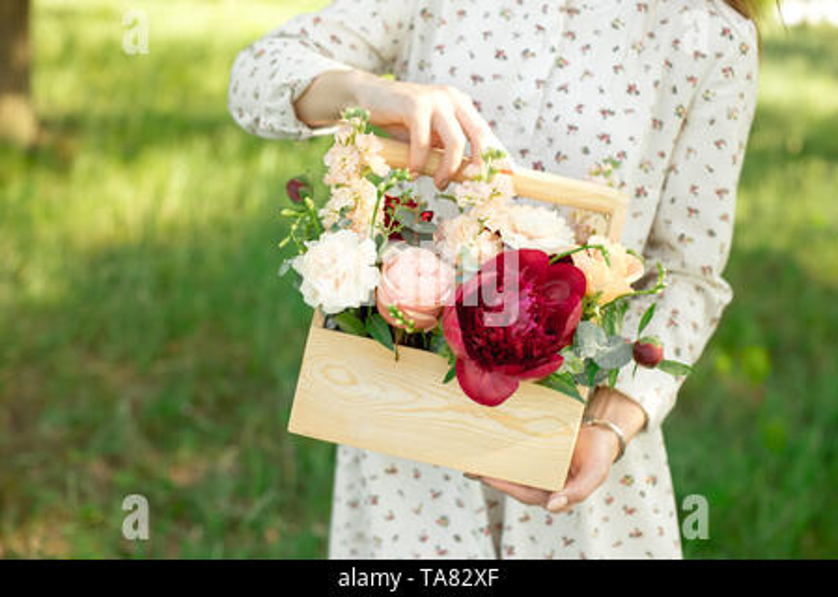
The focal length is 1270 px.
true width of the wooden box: 0.29 m.
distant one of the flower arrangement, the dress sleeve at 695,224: The dress sleeve.
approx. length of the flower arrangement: 0.32 m.
